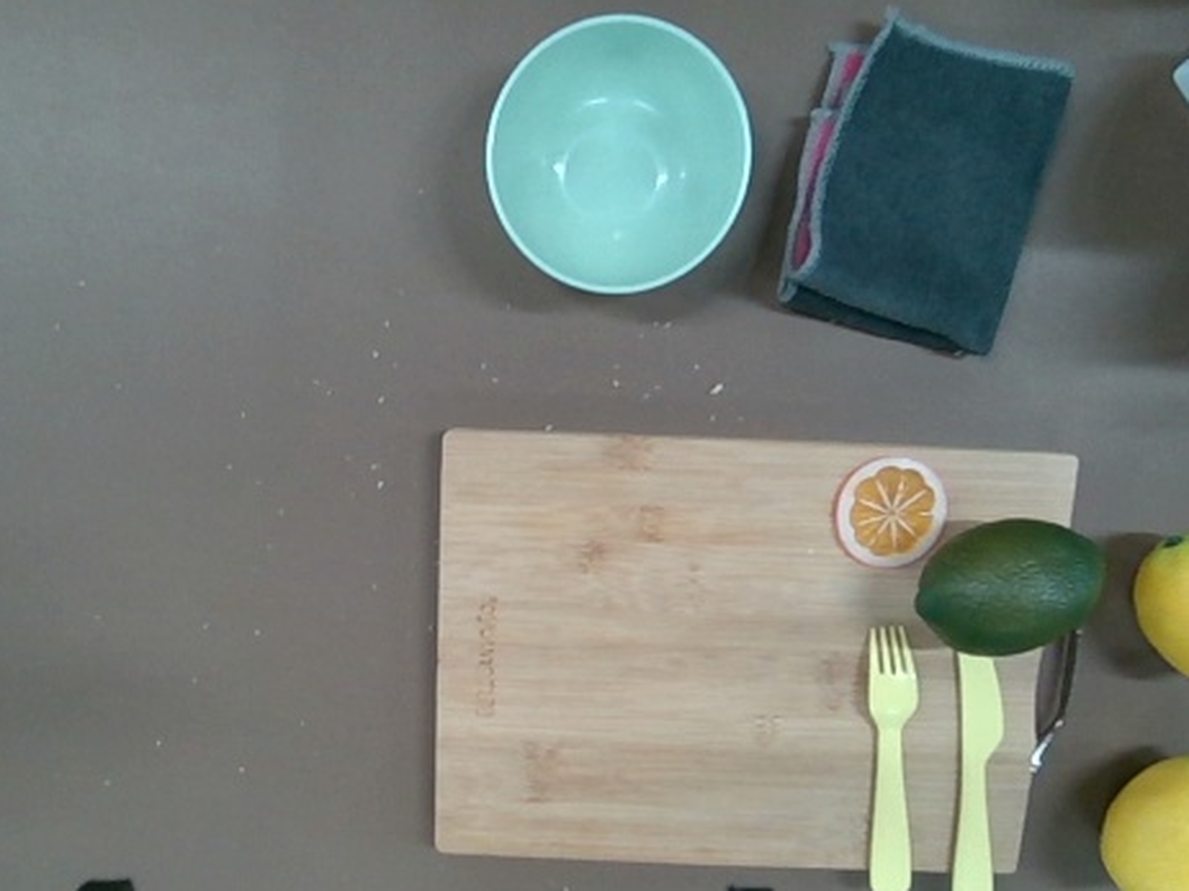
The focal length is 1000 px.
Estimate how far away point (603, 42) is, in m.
0.445
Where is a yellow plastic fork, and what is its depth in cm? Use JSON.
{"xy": [891, 683], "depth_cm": 52.0}
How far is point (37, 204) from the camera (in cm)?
50.8
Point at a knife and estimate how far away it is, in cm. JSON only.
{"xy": [976, 673], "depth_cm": 52.6}
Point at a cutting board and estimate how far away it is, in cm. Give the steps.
Pixel: (657, 614)
Opposite edges: (744, 863), (759, 441)
Apparent size = sqrt((759 - 744)**2 + (863 - 441)**2) = 422 px
Real size ~ 23.5 cm
Distance = focal length * real size / apparent size = 1000 * 23.5 / 422 = 55.7 cm
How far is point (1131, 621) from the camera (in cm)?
53.6
